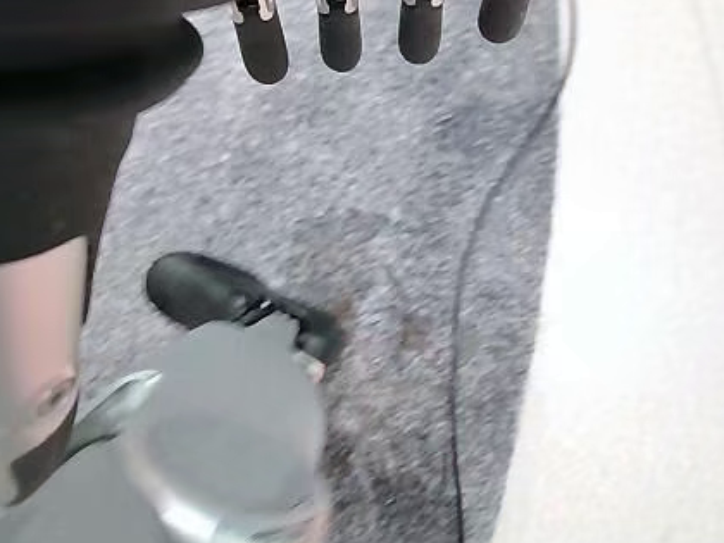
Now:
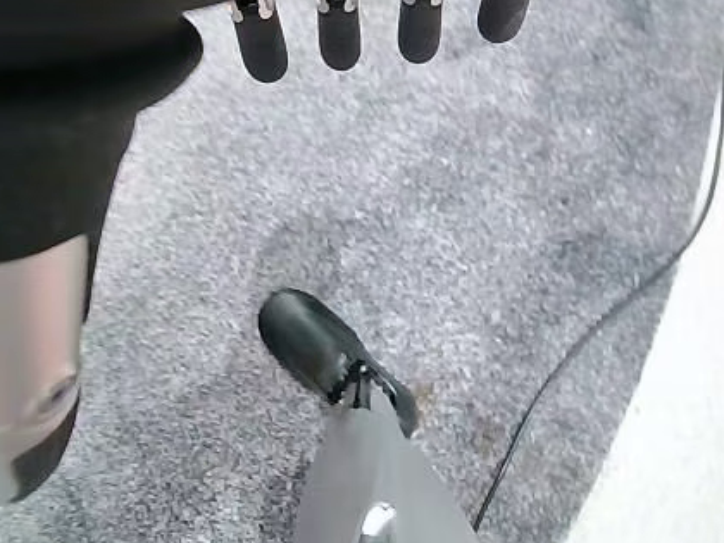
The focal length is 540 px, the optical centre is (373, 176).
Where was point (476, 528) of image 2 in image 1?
[431, 422]
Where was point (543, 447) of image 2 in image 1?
[476, 323]
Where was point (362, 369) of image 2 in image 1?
[264, 305]
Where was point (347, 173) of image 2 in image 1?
[199, 118]
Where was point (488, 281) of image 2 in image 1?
[378, 183]
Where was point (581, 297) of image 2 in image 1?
[475, 170]
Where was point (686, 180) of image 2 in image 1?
[548, 26]
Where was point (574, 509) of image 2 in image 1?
[522, 373]
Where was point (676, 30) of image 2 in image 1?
out of view
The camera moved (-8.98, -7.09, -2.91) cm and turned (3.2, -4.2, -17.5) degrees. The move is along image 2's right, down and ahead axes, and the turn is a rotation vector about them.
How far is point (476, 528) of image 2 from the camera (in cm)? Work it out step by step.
In image 1: (431, 422)
Lens distortion: small
Corrected for the turn = (431, 422) rotated by (-3.2, 4.2, 17.5) degrees = (389, 473)
Shift in x = 389 - 476 = -87 px
Pixels from centre = 389 - 373 = 16 px
Depth = (focal length × move right - pixels from centre × move ahead) / shift = (540 × (-8.98) - 16 × (-2.91)) / (-87) = (-4849.2 - (-46.56)) / (-87) = -4802.64 / (-87) = 55.2 cm
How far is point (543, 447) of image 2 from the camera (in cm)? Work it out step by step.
In image 1: (476, 323)
Lens distortion: small
Corrected for the turn = (476, 323) rotated by (-3.2, 4.2, 17.5) degrees = (464, 389)
Shift in x = 464 - 543 = -79 px
Pixels from centre = 464 - 373 = 91 px
Depth = (focal length × move right - pixels from centre × move ahead) / shift = (540 × (-8.98) - 91 × (-2.91)) / (-79) = (-4849.2 - (-264.81)) / (-79) = -4584.39 / (-79) = 58.0 cm
